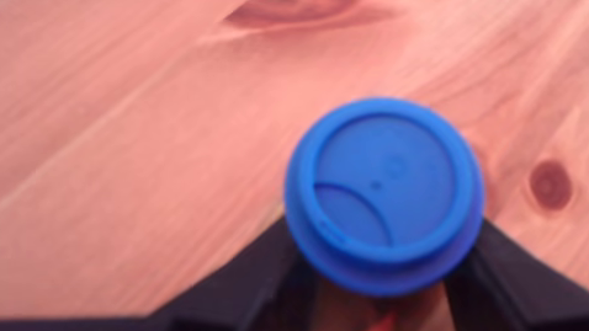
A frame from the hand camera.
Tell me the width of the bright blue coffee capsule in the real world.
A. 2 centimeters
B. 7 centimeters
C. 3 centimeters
C

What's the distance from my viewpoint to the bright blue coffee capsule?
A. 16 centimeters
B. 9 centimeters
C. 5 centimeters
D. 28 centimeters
B

